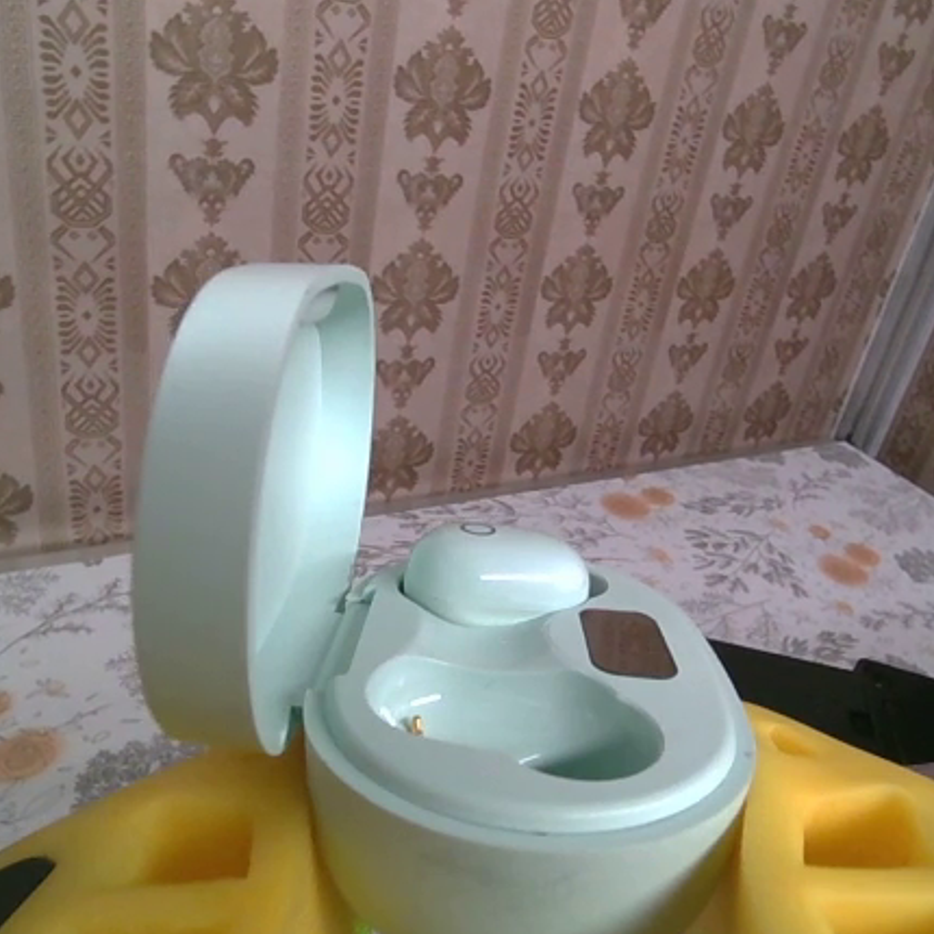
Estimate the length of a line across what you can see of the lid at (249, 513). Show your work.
Real size ≈ 3.6 cm
Edges: (221, 744), (280, 266)
Size in the image = √((280 - 221)² + (744 - 266)²) = 482 px
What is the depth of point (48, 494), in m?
0.537
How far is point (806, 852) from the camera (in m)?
0.067
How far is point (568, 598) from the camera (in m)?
0.091
